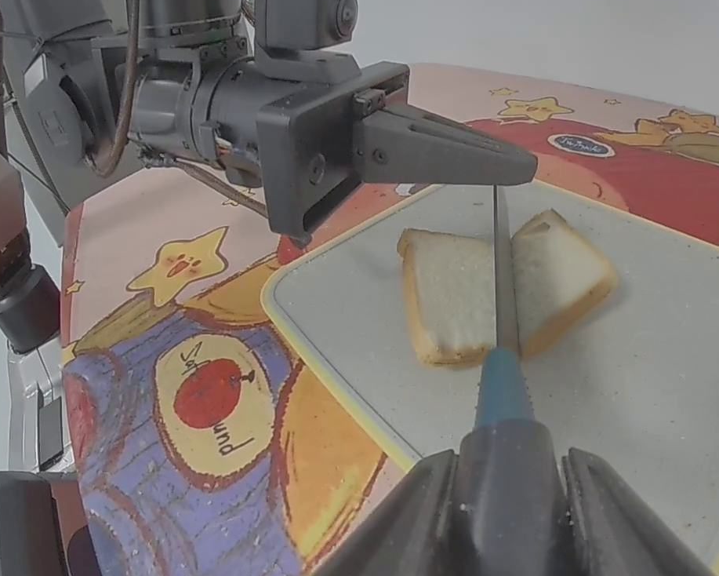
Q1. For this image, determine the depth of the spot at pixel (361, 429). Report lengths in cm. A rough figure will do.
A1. 17 centimeters.

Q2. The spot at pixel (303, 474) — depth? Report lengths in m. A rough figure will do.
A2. 0.16 meters.

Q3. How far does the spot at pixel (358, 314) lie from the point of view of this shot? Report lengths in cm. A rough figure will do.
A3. 22 centimeters.

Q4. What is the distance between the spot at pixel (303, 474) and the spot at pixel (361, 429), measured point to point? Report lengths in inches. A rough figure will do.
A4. 1 inch.

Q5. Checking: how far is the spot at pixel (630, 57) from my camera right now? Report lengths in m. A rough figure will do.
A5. 0.35 meters.

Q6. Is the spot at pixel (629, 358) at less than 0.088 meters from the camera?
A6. No.

